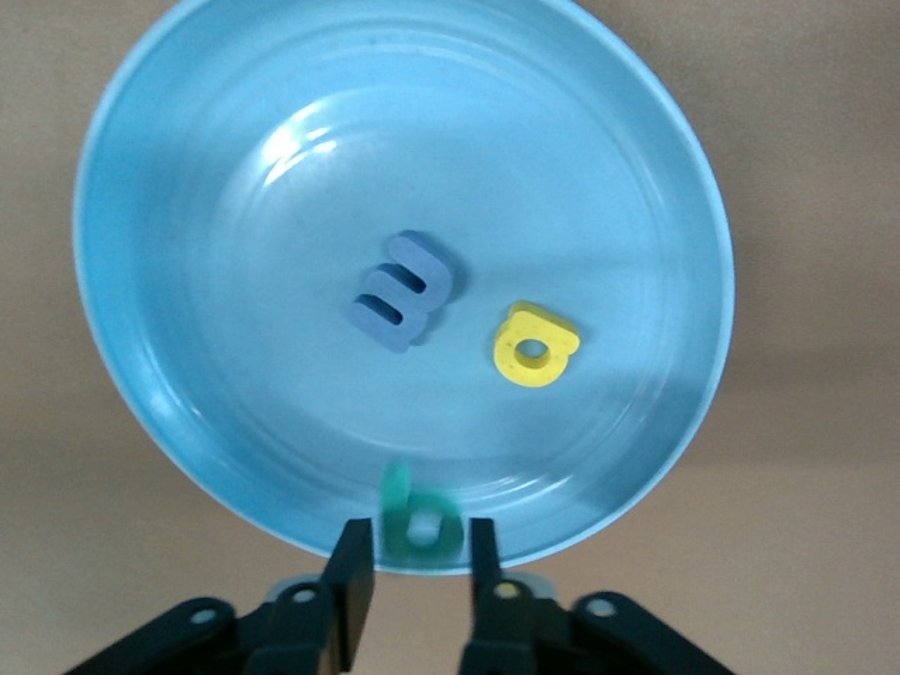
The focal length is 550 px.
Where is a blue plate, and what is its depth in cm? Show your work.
Pixel: (142, 183)
Opposite edges: (79, 282), (734, 282)
Size in pixels = 734 - 79 = 655 px
True size ≈ 19.1 cm
Distance from the camera = focal length · true size / size in pixels = 550 · 19.1 / 655 = 16.0 cm
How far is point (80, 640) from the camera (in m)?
0.29
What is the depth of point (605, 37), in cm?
12.5
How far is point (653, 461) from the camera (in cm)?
17.4
